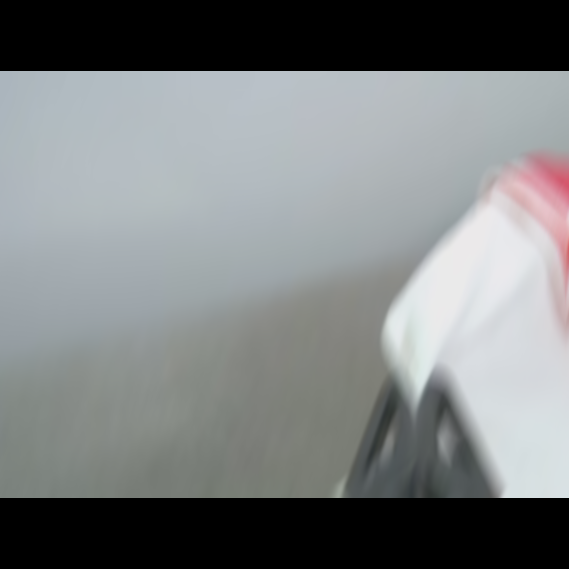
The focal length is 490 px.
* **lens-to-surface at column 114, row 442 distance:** 0.21 m.
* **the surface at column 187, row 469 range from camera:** 0.20 m.
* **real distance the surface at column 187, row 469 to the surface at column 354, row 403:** 0.07 m.
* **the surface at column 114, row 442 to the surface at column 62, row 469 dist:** 0.02 m.
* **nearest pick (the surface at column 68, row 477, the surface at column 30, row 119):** The surface at column 68, row 477.
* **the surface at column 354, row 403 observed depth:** 0.22 m.
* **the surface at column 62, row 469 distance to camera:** 0.21 m.
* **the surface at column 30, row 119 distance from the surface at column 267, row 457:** 0.18 m.
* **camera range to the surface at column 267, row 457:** 0.20 m.
